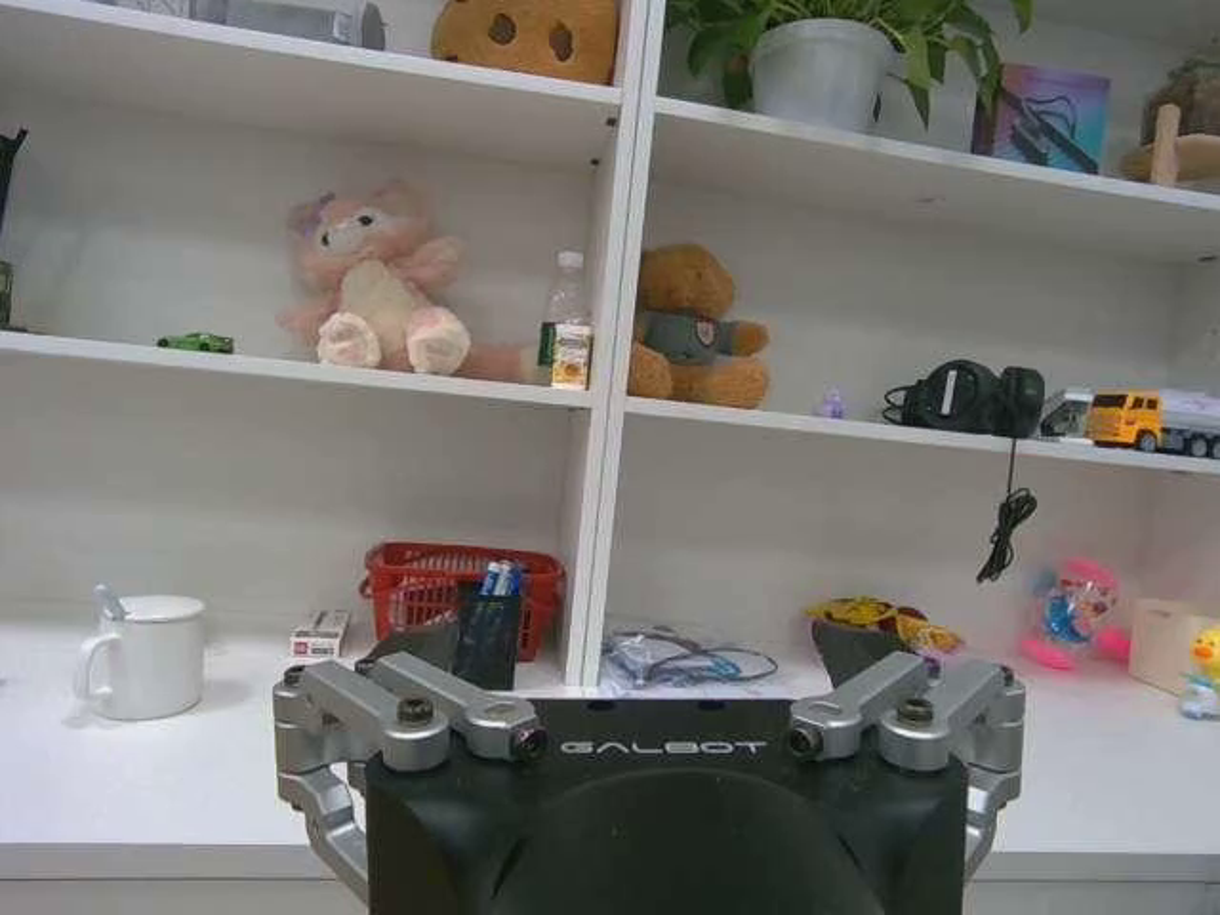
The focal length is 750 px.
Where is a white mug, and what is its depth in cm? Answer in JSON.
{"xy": [143, 654], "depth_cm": 67.6}
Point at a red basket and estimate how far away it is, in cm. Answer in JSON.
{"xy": [456, 580], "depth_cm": 90.0}
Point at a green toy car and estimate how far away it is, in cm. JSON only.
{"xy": [197, 344], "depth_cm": 83.9}
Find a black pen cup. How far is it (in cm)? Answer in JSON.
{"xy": [490, 626], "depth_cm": 83.5}
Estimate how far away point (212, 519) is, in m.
1.036
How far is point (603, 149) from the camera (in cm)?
97.9
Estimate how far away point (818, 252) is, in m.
1.137
